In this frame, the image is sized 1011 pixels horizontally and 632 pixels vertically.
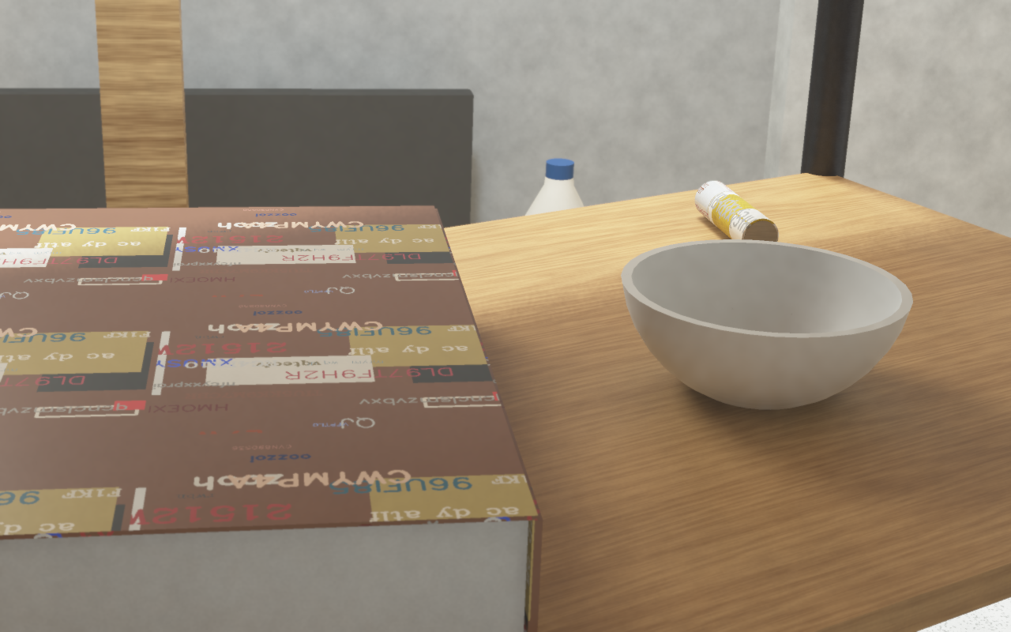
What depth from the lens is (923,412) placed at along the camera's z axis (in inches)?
17.60

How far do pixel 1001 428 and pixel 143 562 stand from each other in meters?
0.25

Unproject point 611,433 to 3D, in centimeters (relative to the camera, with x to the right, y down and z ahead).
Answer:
(2.9, 3.2, 42.7)

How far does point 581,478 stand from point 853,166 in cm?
200.1

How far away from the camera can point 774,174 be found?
2327 millimetres

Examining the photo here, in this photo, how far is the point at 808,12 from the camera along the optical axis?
7.312 ft

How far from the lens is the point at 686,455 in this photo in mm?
416

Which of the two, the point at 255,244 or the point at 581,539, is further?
the point at 255,244

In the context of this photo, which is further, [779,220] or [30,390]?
[779,220]

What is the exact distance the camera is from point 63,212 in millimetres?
479

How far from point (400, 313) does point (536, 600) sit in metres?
0.12

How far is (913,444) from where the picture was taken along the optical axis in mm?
427

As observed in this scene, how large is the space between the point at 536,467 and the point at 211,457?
0.346ft

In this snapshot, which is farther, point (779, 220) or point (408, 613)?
point (779, 220)

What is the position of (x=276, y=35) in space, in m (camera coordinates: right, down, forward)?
(-0.444, -0.546, 3.067)

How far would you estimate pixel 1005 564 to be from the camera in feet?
1.20

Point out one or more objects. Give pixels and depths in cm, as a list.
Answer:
- bowl (764, 303): 48.6 cm

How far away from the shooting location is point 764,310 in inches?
19.10
